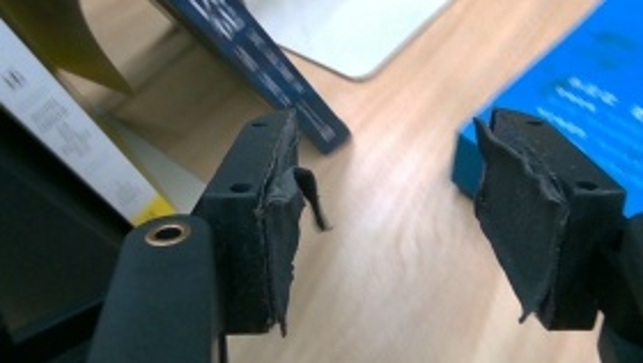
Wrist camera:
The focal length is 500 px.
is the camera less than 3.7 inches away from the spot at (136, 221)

No.

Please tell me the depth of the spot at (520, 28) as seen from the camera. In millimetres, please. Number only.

245

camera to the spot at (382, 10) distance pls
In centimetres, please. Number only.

27.5

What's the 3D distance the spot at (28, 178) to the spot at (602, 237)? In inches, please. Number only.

5.2

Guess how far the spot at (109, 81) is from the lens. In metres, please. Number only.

0.256

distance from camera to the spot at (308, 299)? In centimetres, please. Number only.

18.7

